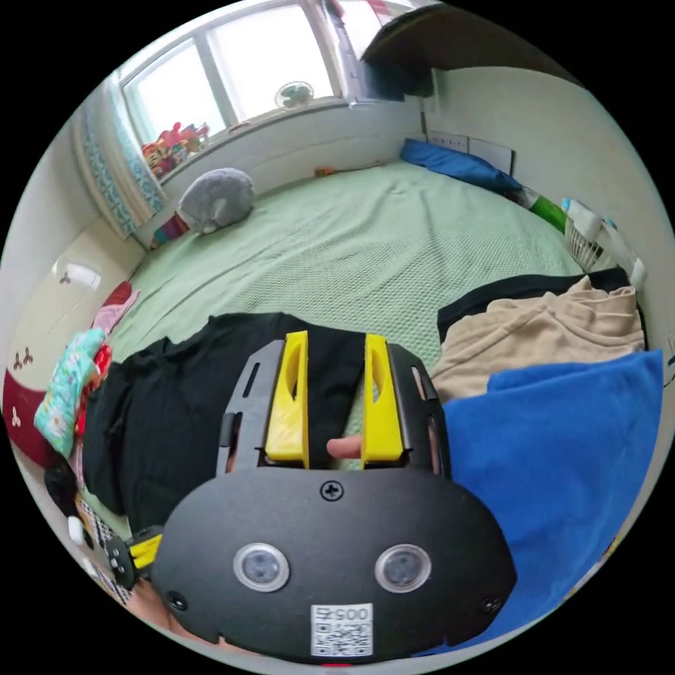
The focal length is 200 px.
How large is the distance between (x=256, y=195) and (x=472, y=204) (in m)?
1.13

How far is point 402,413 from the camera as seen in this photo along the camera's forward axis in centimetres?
7.1

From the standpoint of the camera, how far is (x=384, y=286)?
0.887 ft

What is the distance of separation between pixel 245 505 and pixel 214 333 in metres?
0.32

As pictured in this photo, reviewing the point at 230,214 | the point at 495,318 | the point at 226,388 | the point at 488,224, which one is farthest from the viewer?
the point at 230,214

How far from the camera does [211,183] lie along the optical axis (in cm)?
53.8

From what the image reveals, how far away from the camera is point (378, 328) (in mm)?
234

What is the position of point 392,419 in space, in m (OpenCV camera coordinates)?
(0.020, 0.029, 0.070)

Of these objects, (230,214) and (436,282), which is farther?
(230,214)

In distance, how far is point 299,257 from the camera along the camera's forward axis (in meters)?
0.36

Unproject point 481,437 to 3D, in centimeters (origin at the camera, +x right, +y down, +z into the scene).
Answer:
(8.0, 5.4, 8.5)

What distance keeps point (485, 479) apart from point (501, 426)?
0.099ft

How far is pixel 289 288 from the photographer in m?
0.32

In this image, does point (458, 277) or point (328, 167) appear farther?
point (328, 167)

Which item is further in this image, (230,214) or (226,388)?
(230,214)

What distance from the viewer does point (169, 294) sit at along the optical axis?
1.565 ft

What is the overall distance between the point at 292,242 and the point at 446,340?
0.42 metres

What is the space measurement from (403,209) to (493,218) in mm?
231

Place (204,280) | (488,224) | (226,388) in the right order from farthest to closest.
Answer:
(204,280) > (488,224) > (226,388)

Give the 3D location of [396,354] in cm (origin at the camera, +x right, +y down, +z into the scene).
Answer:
(2.9, 0.7, 9.7)

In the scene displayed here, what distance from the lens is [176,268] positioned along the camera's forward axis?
0.60 meters

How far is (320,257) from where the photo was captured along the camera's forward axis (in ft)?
1.14

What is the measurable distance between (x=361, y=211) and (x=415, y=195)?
181 mm
